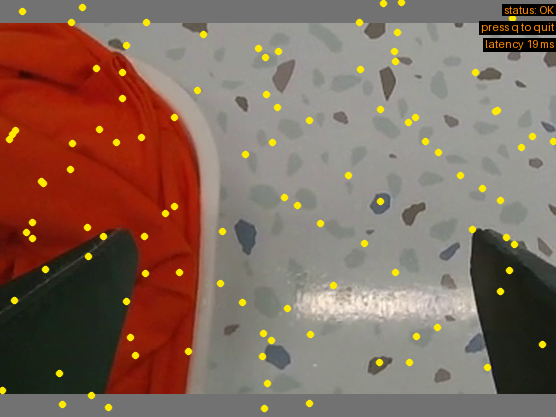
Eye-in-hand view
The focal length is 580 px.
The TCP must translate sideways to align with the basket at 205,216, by 0.050m left.
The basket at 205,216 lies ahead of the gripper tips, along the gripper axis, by 0.074m.
